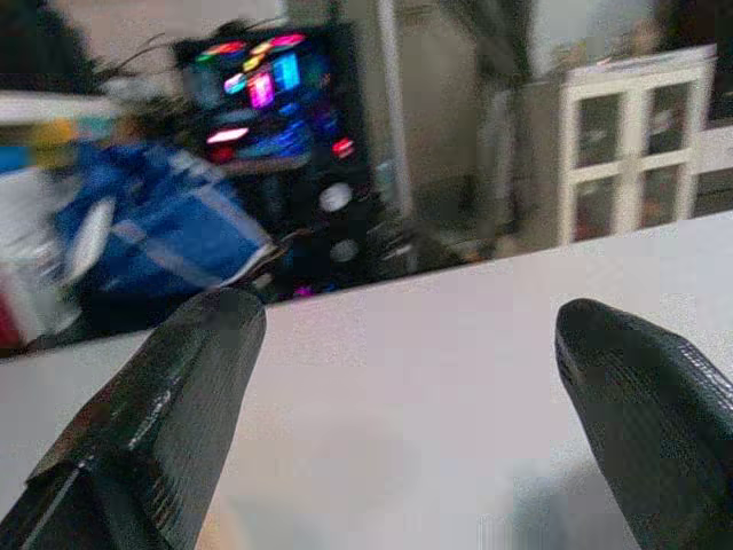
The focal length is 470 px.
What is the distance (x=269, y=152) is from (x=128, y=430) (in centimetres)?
105.4

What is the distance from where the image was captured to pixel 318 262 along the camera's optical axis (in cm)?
92.8

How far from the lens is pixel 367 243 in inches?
36.13

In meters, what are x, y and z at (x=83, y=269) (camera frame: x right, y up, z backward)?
(-0.368, 0.004, -0.585)

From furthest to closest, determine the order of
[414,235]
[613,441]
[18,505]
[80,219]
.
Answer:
[414,235] > [80,219] > [613,441] > [18,505]

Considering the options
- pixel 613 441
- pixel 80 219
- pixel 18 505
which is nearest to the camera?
pixel 18 505

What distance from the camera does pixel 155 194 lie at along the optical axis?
670 mm

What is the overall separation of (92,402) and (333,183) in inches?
33.26

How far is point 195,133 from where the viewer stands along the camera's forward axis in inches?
39.99

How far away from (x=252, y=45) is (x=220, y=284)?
600 mm

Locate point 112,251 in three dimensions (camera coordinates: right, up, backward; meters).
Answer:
(-0.352, 0.029, -0.625)

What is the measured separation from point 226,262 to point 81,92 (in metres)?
0.49

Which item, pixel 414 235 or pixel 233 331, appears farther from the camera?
pixel 414 235

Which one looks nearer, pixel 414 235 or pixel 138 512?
pixel 138 512

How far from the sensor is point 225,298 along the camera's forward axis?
91 millimetres

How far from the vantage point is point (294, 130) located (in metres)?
1.09

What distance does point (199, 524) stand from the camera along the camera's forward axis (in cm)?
7.5

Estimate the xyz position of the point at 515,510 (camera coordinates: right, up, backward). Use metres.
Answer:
(0.084, -0.140, -0.272)

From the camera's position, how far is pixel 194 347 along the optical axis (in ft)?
0.23

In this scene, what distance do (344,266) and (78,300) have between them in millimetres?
463

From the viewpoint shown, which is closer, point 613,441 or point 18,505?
point 18,505

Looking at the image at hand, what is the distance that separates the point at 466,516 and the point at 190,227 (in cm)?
55.4

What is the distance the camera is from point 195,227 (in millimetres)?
677
